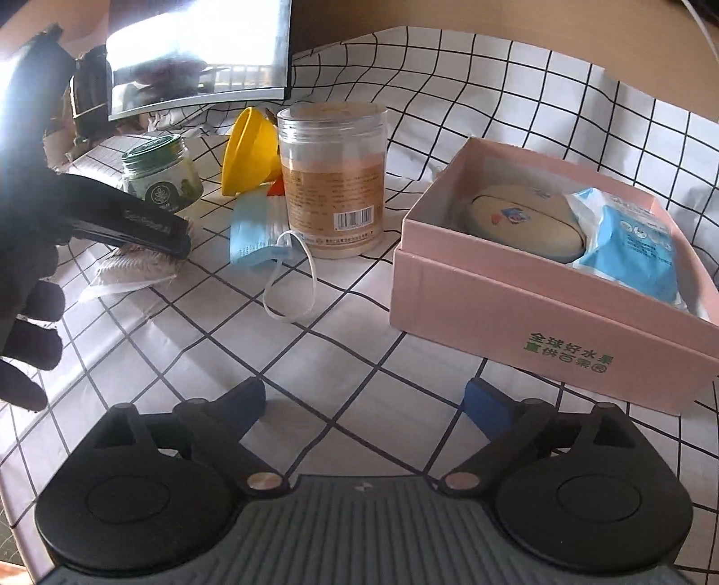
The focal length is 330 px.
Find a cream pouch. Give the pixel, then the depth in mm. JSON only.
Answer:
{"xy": [526, 225], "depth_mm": 196}

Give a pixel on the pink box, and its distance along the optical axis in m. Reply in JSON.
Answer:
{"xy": [539, 306], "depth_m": 0.124}

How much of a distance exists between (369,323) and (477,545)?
0.145 metres

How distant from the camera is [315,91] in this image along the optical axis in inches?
16.01

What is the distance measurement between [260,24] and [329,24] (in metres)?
0.130

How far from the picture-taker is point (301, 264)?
0.222 m

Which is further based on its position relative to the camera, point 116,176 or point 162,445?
point 116,176

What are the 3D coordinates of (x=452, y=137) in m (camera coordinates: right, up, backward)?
(0.095, 0.173, -0.318)

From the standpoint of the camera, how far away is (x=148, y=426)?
68 millimetres

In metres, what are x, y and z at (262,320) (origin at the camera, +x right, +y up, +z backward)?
(-0.058, -0.013, -0.183)

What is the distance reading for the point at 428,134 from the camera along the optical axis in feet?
1.067

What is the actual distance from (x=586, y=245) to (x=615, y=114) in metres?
0.203

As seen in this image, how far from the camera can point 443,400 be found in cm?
14.3

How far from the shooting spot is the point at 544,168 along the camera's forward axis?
237 millimetres

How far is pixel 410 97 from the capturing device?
329mm

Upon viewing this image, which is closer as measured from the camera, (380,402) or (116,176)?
(380,402)

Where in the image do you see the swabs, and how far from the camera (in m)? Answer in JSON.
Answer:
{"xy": [135, 270], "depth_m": 0.182}

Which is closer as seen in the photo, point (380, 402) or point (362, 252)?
point (380, 402)

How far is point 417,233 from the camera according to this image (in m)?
0.134

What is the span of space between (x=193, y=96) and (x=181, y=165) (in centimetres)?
27.7
